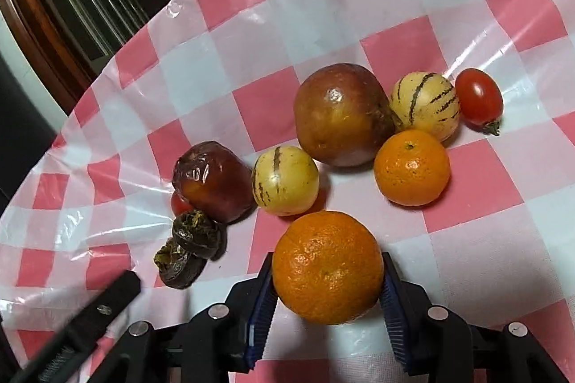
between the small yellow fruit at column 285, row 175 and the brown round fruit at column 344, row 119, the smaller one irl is the small yellow fruit.
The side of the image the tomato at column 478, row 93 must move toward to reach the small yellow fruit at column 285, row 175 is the left.
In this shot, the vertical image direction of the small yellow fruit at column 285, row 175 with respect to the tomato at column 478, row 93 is down.
